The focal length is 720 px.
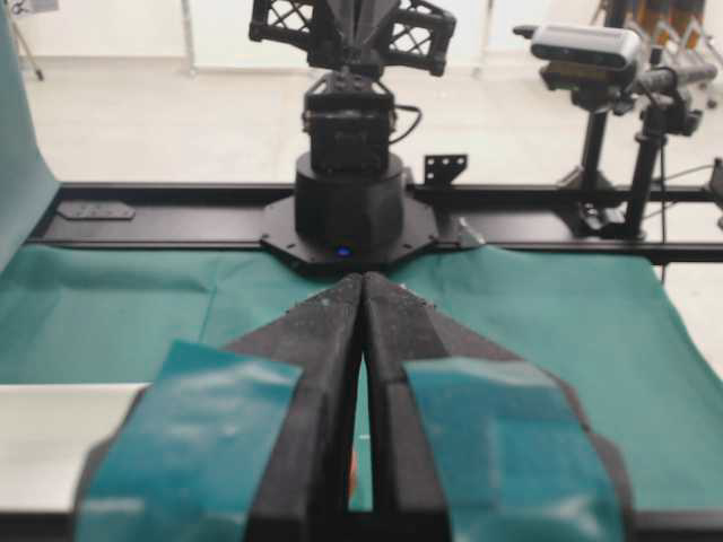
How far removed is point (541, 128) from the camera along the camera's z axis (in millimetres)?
3187

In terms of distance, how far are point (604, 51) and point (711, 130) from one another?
9.861 ft

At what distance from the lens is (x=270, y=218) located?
857mm

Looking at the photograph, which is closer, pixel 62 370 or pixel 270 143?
pixel 62 370

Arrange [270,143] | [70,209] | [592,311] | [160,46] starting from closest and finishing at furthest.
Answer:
[592,311], [70,209], [270,143], [160,46]

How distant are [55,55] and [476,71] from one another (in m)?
2.426

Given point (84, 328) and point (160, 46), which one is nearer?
point (84, 328)

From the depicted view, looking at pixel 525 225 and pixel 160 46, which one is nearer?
pixel 525 225

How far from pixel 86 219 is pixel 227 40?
132.53 inches

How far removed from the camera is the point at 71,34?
410.8cm

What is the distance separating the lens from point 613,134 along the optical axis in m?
3.099

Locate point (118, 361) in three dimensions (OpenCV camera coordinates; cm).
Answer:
(-20.7, 8.6, 64.6)

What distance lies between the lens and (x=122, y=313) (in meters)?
0.715

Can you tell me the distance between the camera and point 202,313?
2.347 feet

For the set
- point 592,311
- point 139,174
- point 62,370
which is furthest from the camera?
point 139,174

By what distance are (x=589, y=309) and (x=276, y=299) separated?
31.5cm

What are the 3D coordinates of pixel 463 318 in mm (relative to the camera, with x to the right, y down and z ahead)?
(112, 52, 700)

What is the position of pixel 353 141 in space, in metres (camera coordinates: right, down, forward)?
(0.005, -0.135, 0.783)

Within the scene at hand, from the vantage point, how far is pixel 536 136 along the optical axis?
10.154 ft

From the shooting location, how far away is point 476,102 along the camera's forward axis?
351.5cm

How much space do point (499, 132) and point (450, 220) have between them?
7.766ft

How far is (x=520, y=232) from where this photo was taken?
87.6cm

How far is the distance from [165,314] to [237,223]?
21.5cm
